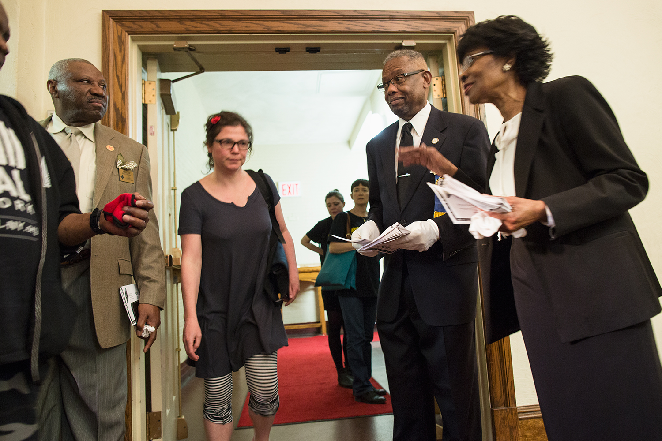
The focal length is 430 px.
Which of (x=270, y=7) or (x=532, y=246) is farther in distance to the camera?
(x=270, y=7)

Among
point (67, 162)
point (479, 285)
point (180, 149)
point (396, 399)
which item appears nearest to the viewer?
point (67, 162)

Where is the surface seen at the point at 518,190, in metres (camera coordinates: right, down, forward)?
(0.47, -0.07, 1.07)

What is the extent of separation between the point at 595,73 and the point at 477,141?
4.45 feet

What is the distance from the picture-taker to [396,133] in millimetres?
1800

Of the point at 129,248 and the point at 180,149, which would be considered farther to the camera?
the point at 180,149

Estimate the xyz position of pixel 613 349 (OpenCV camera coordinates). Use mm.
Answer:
(608, 277, 916)

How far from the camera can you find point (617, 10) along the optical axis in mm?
2498

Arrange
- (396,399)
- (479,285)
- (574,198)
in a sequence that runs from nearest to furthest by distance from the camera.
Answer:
(574,198) → (396,399) → (479,285)

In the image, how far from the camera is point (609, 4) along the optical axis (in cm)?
250

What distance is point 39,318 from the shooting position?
33.1 inches

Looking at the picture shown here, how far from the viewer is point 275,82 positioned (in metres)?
6.12

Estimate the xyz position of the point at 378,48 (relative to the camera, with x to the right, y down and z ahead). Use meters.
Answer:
(0.27, -0.98, 2.44)

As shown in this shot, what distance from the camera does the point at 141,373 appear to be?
2.01m

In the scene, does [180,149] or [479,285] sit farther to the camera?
[180,149]

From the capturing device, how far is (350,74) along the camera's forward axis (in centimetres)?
614

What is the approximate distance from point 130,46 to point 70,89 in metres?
0.68

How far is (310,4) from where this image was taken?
232 cm

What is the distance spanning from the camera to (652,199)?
2373 millimetres

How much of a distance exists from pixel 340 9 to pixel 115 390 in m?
2.11

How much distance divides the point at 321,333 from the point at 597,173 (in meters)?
6.44

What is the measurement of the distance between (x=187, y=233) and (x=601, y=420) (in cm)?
154

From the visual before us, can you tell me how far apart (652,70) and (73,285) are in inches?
122
